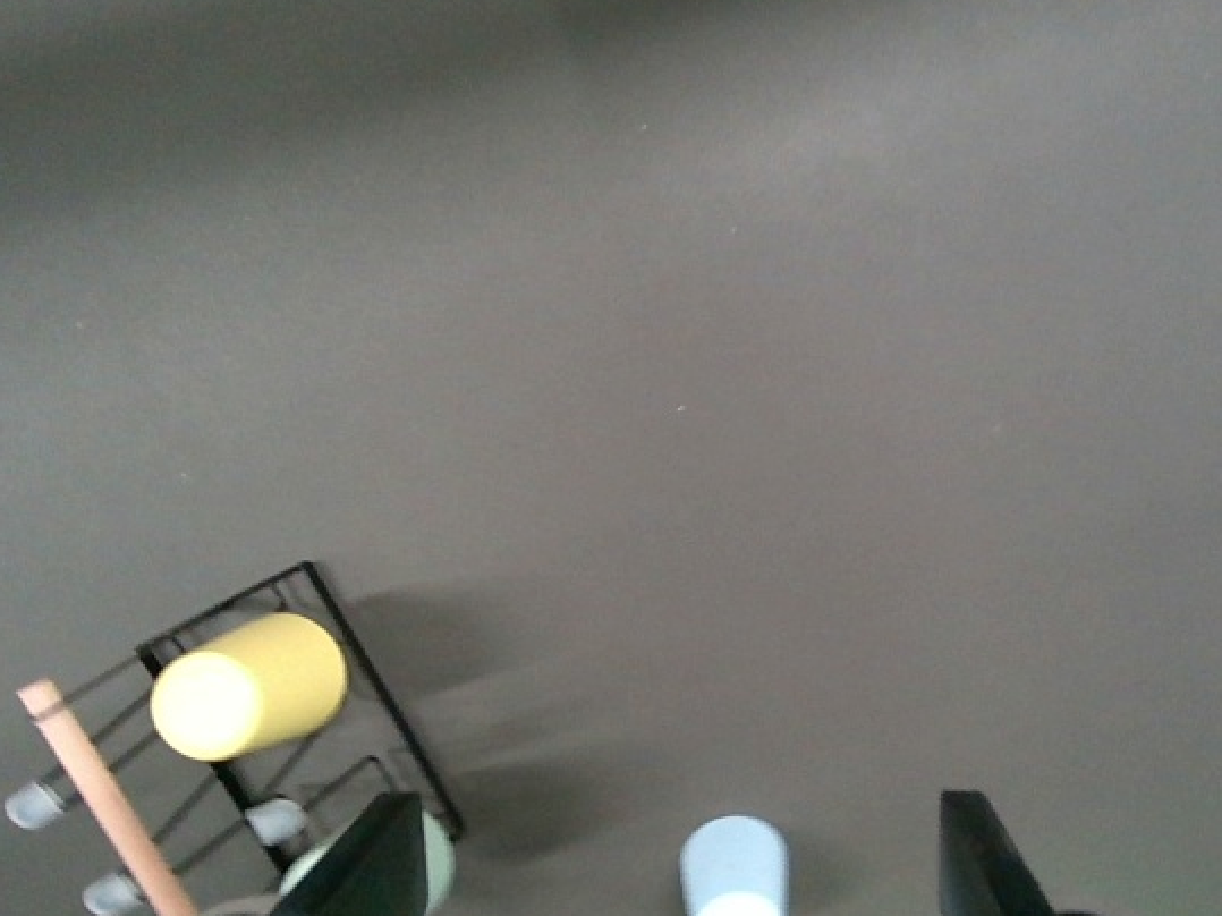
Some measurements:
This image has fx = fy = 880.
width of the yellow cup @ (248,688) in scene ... 0.069 metres
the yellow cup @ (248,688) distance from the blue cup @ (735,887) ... 0.322 metres
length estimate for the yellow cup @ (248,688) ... 0.107 metres
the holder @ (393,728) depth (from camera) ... 0.622 metres
